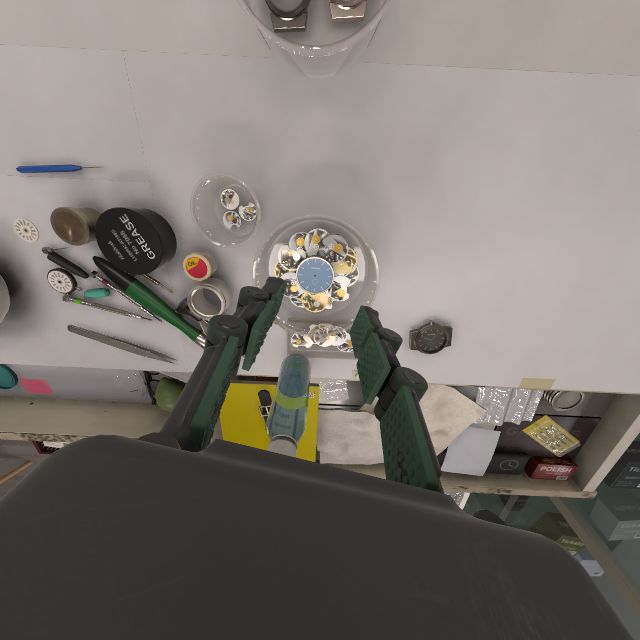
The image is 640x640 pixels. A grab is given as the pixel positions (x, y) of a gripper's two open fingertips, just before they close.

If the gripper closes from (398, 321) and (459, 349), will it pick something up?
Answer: No

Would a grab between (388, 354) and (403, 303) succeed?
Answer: No

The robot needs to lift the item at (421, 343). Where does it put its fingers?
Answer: [[418, 365], [443, 302]]

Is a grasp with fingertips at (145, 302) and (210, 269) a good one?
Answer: No

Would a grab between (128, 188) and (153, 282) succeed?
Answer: Yes

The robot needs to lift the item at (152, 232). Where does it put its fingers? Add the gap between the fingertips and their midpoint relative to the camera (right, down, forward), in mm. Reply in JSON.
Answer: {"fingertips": [[123, 194], [163, 278]], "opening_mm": 81, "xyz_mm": [-170, -78, 256]}

